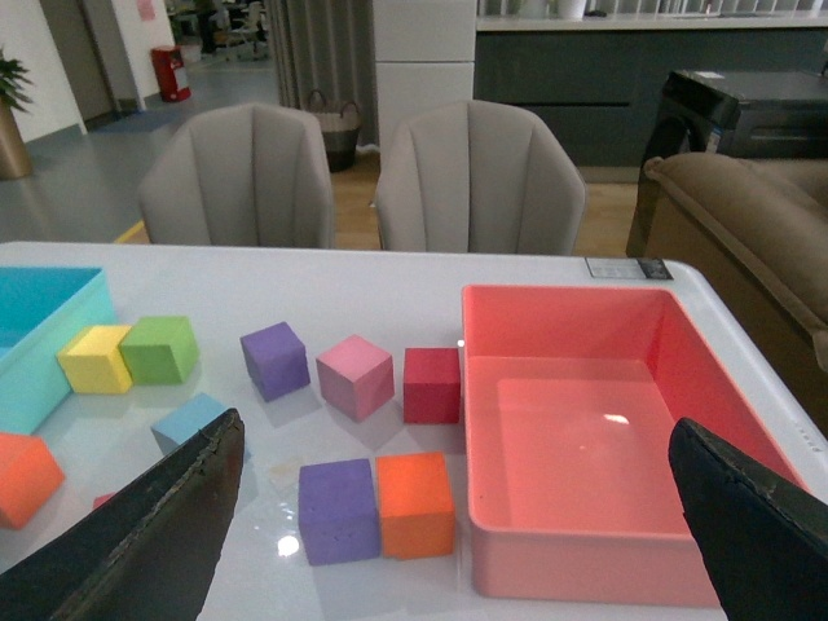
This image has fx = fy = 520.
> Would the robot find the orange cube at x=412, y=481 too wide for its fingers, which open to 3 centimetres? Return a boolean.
true
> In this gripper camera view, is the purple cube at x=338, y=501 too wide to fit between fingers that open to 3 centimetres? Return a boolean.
true
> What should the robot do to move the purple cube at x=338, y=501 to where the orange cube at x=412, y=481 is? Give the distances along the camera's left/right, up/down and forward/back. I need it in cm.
5.9 centimetres to the right, 1.1 centimetres up, 1.4 centimetres forward
